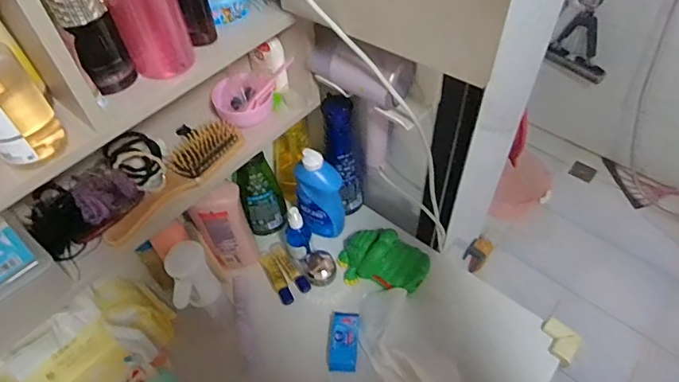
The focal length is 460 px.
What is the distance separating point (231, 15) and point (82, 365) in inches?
19.26

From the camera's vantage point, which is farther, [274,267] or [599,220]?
[599,220]

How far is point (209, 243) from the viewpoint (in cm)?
73.1

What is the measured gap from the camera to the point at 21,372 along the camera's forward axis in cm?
57.6

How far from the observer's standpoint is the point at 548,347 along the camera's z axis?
679 mm

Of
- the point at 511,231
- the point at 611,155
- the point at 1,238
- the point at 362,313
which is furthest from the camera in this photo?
the point at 611,155

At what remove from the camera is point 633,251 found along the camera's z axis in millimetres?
1582

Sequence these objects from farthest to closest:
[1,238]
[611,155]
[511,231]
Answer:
[611,155], [511,231], [1,238]

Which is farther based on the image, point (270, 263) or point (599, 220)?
point (599, 220)

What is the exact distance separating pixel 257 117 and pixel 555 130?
163.1cm

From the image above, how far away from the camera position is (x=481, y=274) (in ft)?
4.590

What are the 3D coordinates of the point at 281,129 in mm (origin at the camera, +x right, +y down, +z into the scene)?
(-82, -88, 661)

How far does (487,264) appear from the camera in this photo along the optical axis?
55.53 inches

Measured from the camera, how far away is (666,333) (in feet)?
4.742

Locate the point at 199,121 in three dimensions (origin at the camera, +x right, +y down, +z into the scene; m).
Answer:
(-0.197, -0.098, 0.657)

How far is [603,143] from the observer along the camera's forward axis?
1.807 m

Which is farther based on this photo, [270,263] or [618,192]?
[618,192]

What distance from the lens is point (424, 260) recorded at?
29.22 inches

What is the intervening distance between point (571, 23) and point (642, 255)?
84.0cm

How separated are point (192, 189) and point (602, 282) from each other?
4.841 feet

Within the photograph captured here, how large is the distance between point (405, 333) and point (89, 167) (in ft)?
1.563

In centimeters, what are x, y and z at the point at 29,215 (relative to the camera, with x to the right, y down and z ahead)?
(-35.3, 2.8, 53.0)
